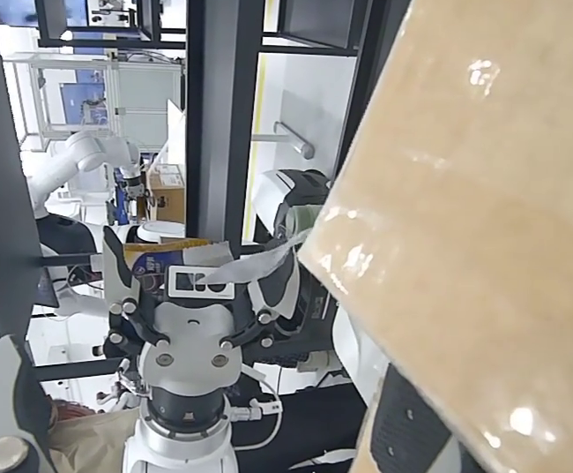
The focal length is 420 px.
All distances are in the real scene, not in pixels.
> How far apart, point to point, are pixel column 222, row 407 and pixel column 4, row 234?
About 47.3 cm
> Quick check: how far is pixel column 569, row 94 from pixel column 255, row 444?
About 81.9 cm
> Checking: how far is pixel column 150, row 467 from my camera right now?
About 31.3 cm
> how far behind pixel column 222, row 407, depth-wise, is pixel column 204, row 217?
About 43.9 cm
> Pixel column 204, row 296 vs pixel column 4, row 234: is the first one nearer the camera?
Yes
> In this image, is pixel column 255, row 444 over 53 cm away from the camera?
Yes
> What's the depth to pixel column 569, row 94?
About 7.5 cm
> Give the 3D distance separating pixel column 204, row 217 and pixel column 150, row 467.
About 48.6 cm
